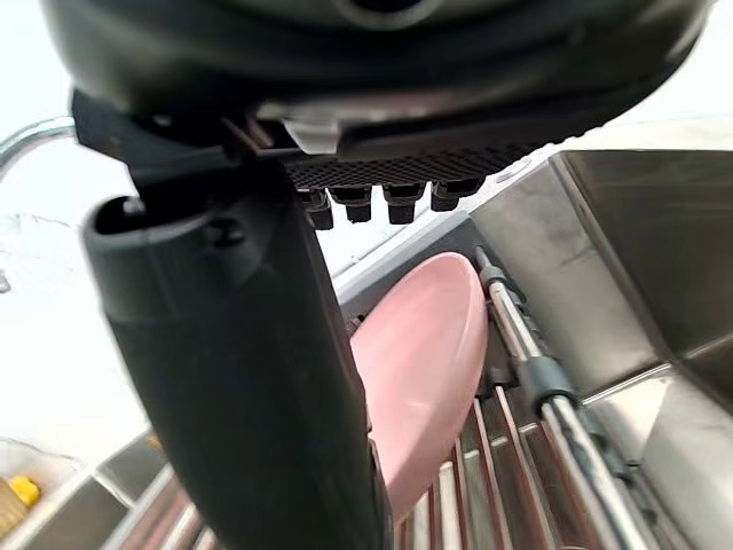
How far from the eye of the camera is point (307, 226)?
6.6 cm

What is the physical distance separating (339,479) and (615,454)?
0.078 m

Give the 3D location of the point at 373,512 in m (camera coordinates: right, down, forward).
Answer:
(0.001, 0.051, 0.077)

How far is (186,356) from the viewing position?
0.050 metres

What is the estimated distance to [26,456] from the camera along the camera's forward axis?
0.644m

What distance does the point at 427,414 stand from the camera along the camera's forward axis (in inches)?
5.08

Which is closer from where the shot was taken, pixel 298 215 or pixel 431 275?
pixel 298 215

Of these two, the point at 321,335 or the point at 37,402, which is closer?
the point at 321,335

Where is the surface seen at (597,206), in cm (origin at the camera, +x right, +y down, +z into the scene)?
(16.2, -5.3, 24.9)

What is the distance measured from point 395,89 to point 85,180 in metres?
0.557

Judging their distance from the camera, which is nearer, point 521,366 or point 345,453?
point 345,453

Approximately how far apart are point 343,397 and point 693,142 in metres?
0.196

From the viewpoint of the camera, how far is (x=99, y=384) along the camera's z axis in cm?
56.4

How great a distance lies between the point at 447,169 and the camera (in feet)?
0.269

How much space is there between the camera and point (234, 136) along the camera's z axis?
5.5cm

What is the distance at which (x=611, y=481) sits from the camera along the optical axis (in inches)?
3.43

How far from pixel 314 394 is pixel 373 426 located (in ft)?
0.412
